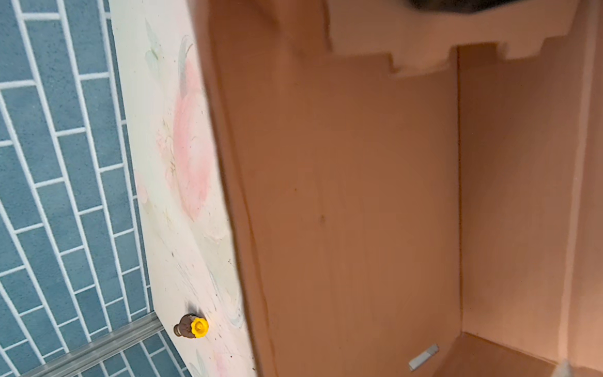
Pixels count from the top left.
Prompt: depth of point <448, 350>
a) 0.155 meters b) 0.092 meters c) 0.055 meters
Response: a)

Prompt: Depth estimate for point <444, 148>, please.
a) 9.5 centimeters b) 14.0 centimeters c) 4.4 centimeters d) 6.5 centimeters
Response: b)

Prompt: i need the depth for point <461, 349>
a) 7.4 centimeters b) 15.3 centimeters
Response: b)

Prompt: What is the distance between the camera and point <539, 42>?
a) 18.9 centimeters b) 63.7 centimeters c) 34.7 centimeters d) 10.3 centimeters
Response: d)

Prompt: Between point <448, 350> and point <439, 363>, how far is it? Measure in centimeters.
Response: 0.8 centimeters

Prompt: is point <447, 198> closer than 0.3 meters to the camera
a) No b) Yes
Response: b)

